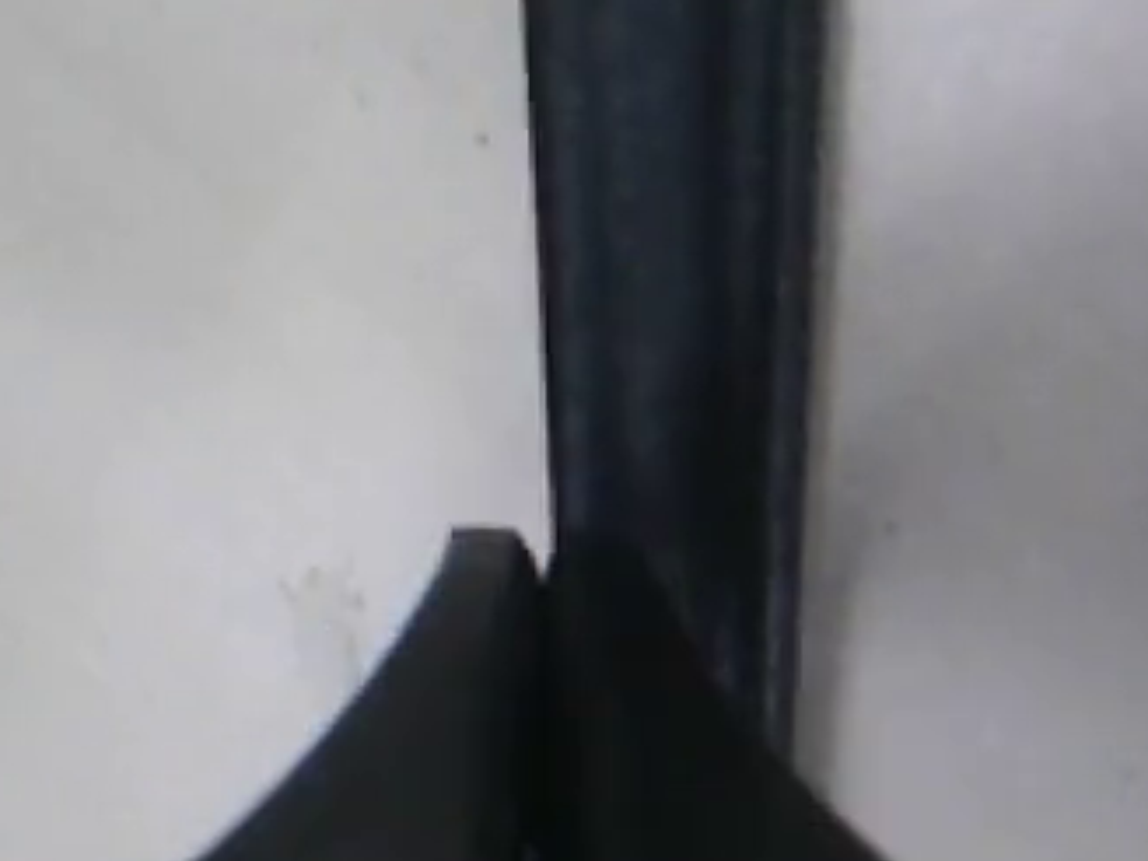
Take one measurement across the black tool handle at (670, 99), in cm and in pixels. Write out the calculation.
Physical size: about 2.3 cm
Edges: (533, 99), (820, 99)
Apparent size = 820 - 533 = 287 px
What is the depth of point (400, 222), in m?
0.159
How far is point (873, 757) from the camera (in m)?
0.147
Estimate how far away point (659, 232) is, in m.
0.134
